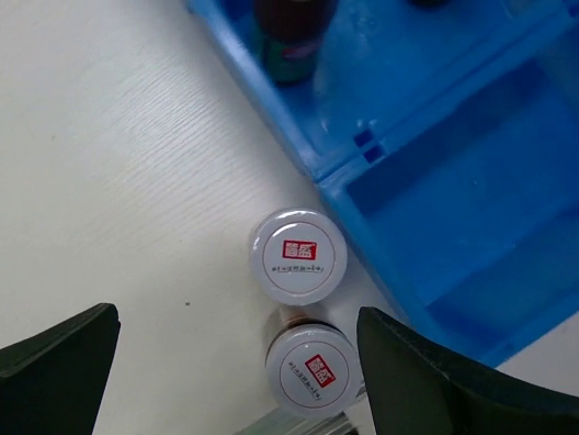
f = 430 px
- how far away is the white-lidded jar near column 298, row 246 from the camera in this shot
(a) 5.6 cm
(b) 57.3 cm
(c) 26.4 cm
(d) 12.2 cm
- (c)
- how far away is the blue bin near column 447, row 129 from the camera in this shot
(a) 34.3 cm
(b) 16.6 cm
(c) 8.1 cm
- (a)
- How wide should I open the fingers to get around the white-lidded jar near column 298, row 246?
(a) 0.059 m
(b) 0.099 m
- (a)
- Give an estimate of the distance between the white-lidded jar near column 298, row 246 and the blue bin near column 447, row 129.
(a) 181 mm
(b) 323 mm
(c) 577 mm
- (a)
